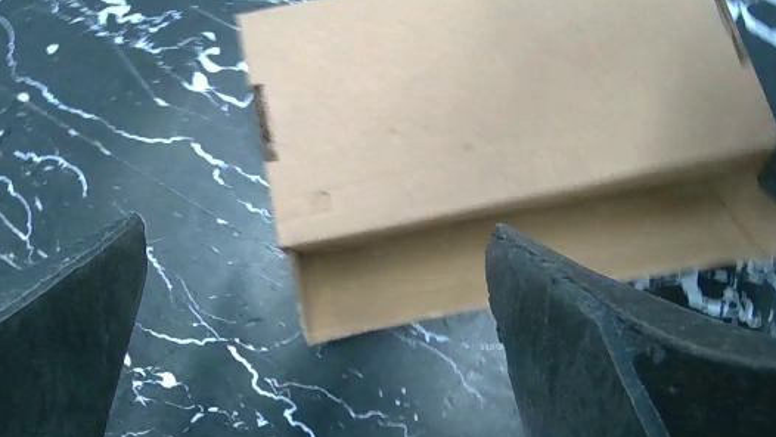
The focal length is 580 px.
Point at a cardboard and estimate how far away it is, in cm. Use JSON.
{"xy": [568, 95], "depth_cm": 21.0}
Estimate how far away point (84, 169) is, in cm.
26.1
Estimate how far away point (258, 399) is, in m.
0.236
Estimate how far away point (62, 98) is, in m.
0.269
